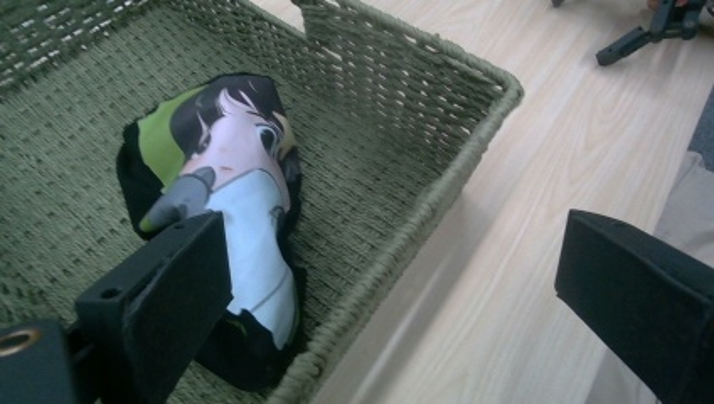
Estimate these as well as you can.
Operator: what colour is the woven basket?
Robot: dark green
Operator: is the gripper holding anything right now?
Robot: no, nothing between its jaws
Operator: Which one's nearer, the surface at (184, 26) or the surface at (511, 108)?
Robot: The surface at (511, 108)
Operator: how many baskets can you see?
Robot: there's one basket.
